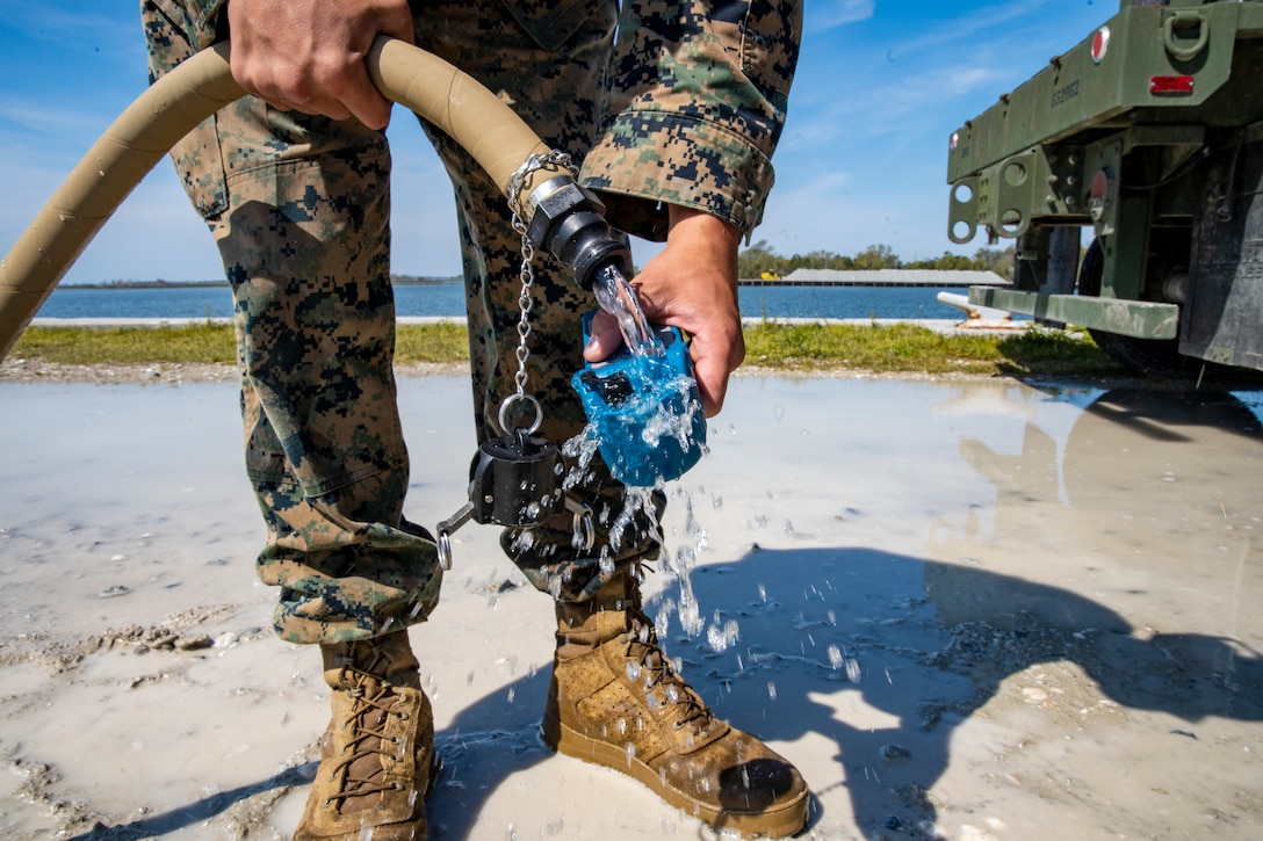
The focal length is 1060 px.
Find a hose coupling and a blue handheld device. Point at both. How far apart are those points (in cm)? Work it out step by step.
Hose coupling: pixel (575, 229), depth ≈ 97.0 cm
Blue handheld device: pixel (644, 410), depth ≈ 93.0 cm
Difference in the image plane ≈ 17.7 cm
Depth difference = 97.0 - 93.0 = 4.0 cm
Total distance = √(difference in the image plane² + depth difference²) = √(17.7² + 4.0²) = 18.1 cm
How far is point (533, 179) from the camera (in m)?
1.02
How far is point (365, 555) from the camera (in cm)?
136.2
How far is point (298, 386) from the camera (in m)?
1.34
